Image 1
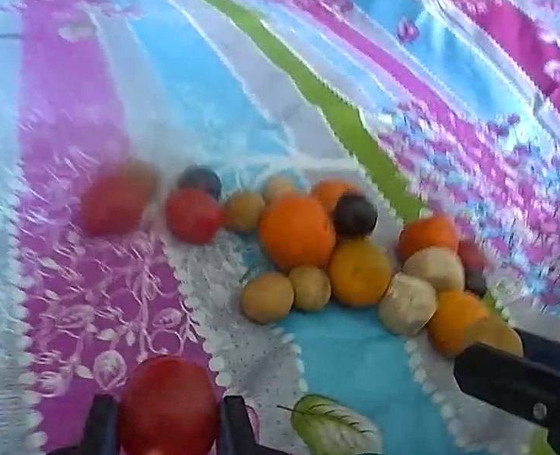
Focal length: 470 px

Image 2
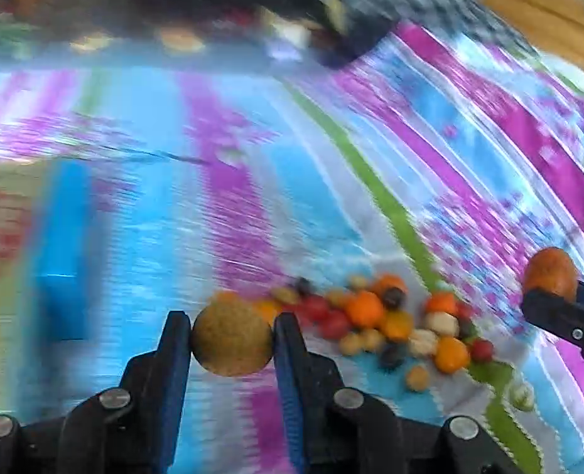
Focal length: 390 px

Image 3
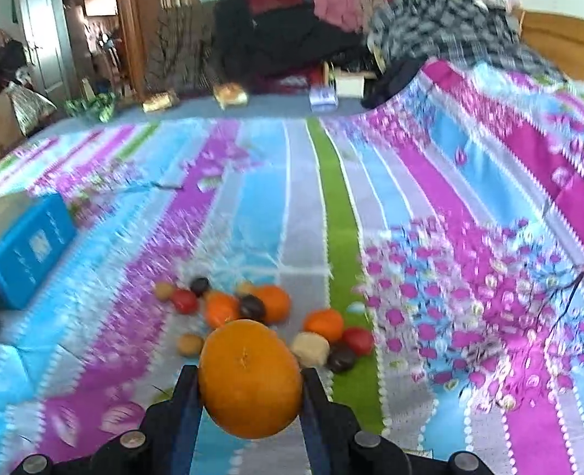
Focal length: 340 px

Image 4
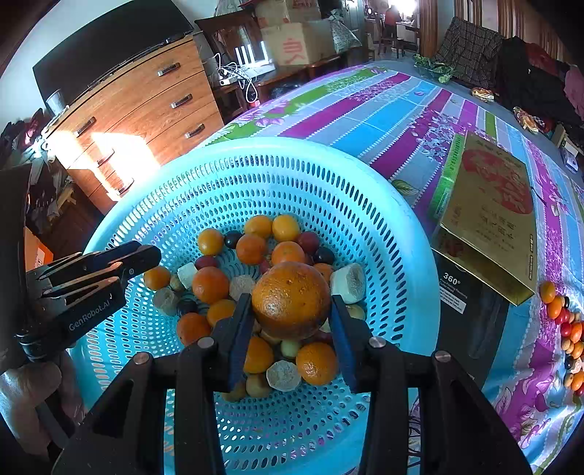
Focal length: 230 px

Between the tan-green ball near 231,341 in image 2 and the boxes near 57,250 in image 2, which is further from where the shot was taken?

the boxes

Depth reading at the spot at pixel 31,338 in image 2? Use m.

0.185 metres

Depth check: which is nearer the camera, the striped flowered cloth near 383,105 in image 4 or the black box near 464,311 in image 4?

the black box

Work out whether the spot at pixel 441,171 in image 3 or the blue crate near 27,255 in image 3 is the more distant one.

the spot at pixel 441,171 in image 3

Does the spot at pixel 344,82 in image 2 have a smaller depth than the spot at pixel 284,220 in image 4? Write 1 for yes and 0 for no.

0

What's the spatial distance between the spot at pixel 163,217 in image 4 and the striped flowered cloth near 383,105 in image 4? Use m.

0.576 metres

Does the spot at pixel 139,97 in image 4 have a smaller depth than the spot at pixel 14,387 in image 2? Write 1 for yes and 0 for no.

0

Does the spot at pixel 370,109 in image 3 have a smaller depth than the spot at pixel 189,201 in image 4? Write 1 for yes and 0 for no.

0

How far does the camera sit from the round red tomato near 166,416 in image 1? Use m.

0.101 metres

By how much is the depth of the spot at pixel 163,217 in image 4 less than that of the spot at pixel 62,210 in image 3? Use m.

0.157 metres

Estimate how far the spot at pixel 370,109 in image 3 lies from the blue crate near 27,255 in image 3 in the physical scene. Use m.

1.002 metres

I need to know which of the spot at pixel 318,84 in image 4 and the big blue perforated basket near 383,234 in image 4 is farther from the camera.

the spot at pixel 318,84 in image 4

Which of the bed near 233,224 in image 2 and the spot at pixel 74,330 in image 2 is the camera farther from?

the bed near 233,224 in image 2

